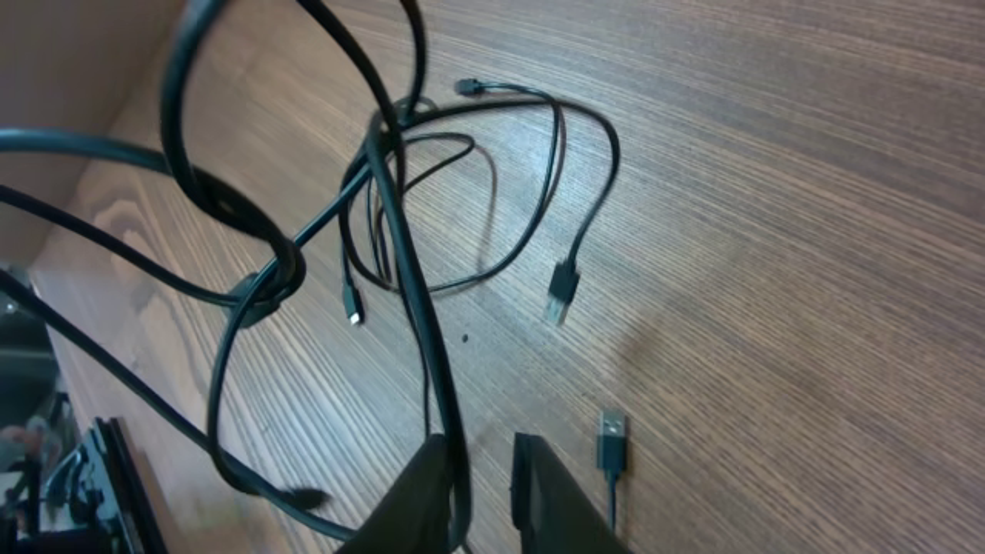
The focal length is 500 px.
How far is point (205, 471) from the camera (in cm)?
42.0
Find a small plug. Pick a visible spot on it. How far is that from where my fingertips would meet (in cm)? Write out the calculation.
Where the fingertips would meet: pixel (486, 459), depth ~ 9.5 cm
Small plug: pixel (565, 277), depth ~ 30.0 cm
Ahead = object depth - fingertip depth = 30.0 - 9.5 = 20.5 cm
Right of the fingertips ~ 4.7 cm
Down from the fingertips ~ -3.4 cm
Distance = sqrt(ahead**2 + right**2 + down**2) = sqrt(20.5**2 + 4.7**2 + (-3.4)**2) = 21.3 cm
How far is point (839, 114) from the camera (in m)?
0.249
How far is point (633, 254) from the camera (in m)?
0.283
